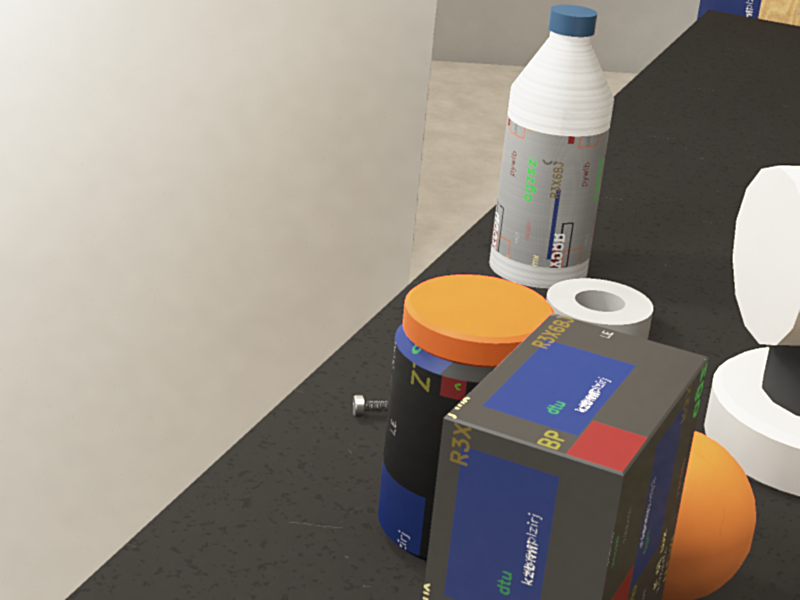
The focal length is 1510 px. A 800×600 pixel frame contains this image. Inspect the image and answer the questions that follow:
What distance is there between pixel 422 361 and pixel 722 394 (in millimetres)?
223

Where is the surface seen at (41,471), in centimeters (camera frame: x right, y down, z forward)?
(-30.7, 14.7, 129.4)

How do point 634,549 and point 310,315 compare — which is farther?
point 310,315

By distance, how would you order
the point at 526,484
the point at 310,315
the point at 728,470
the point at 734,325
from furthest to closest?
the point at 310,315 → the point at 734,325 → the point at 728,470 → the point at 526,484

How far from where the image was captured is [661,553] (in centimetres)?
57.1

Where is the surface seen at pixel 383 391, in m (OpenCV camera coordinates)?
(-0.009, 0.052, 0.856)

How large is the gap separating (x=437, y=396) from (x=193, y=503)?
0.484 ft

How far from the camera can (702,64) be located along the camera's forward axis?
5.074ft

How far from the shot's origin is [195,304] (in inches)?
58.67

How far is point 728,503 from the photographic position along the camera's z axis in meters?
0.661

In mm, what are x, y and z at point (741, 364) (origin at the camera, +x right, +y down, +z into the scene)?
(192, 36, 849)

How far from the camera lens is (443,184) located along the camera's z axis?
10.032 ft

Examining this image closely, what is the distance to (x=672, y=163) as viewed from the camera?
1.258 m

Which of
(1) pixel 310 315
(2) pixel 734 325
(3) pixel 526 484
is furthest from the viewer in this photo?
(1) pixel 310 315

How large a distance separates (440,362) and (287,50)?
0.934 m

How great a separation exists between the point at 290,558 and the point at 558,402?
234 millimetres

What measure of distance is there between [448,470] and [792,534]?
0.320 meters

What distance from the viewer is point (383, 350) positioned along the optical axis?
0.903 meters

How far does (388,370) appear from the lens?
88.0cm

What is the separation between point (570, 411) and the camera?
0.506m

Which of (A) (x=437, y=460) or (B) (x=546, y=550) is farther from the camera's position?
(A) (x=437, y=460)

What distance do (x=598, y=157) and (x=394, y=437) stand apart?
349 millimetres

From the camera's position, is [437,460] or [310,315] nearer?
[437,460]
